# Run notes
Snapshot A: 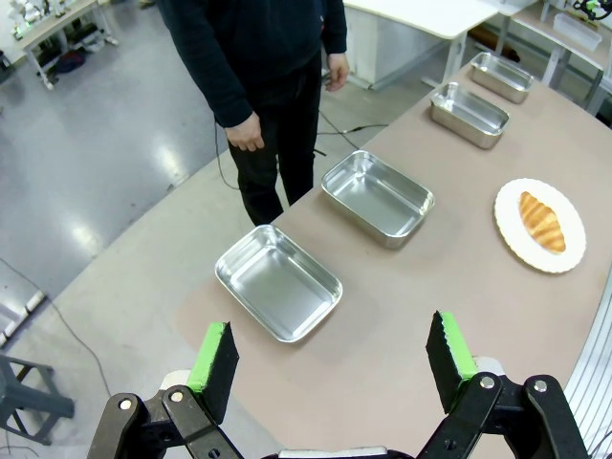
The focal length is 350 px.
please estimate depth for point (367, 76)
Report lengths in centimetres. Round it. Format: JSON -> {"result_cm": 212}
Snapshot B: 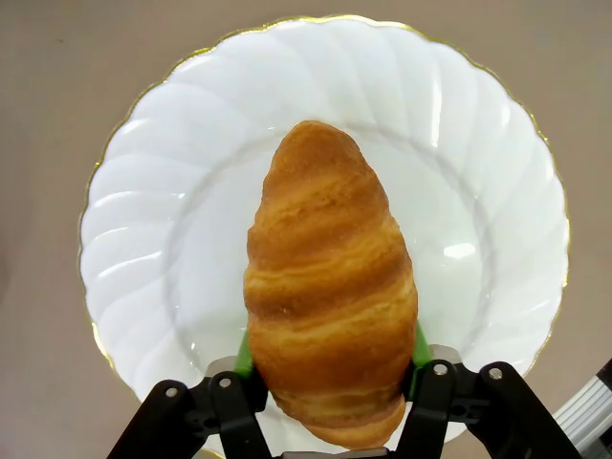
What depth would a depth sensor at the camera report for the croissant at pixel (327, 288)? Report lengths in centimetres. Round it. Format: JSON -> {"result_cm": 10}
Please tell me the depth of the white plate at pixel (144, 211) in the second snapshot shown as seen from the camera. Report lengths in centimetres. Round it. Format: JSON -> {"result_cm": 12}
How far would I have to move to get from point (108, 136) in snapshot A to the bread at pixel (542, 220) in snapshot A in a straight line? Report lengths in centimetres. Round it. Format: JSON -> {"result_cm": 260}
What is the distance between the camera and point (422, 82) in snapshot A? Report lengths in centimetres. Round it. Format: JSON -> {"result_cm": 219}
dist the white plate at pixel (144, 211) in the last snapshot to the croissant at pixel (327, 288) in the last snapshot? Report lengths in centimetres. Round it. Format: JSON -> {"result_cm": 8}
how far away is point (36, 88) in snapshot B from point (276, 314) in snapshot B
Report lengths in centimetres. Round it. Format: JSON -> {"result_cm": 15}
